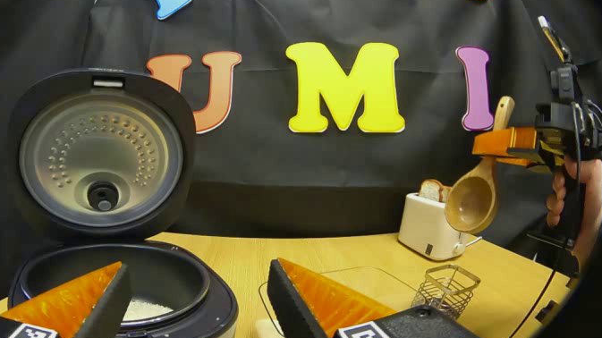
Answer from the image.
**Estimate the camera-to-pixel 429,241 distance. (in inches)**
25.3

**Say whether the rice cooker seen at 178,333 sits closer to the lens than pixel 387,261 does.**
Yes

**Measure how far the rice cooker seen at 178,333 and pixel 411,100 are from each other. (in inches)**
30.3

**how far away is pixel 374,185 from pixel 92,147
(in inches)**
26.4

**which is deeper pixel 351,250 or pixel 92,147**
pixel 351,250

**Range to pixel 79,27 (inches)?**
25.3

